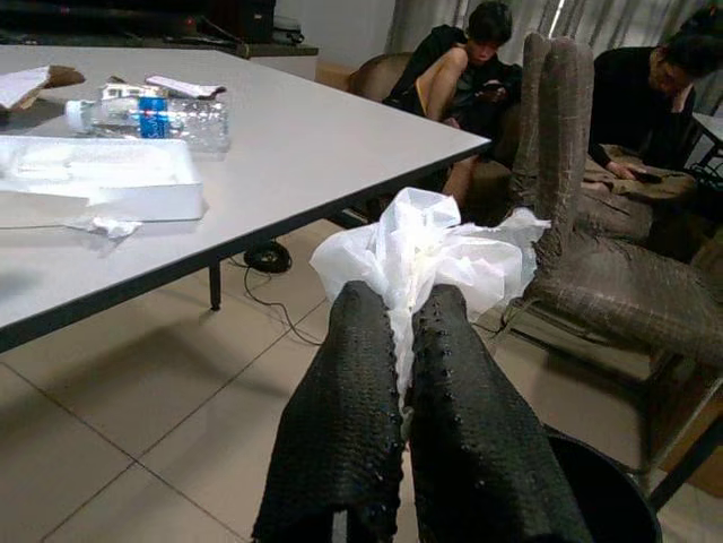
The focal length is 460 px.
the spot at pixel (118,148) to the crumpled white plastic bag @ (435,255) dist - 15 inches.
range to the crumpled white plastic bag @ (435,255) - 4 inches.
est. distance the spot at pixel (356,281) to the spot at pixel (28,282) - 10 inches.
distance between the spot at pixel (479,234) and the spot at pixel (581,169) - 41 inches.
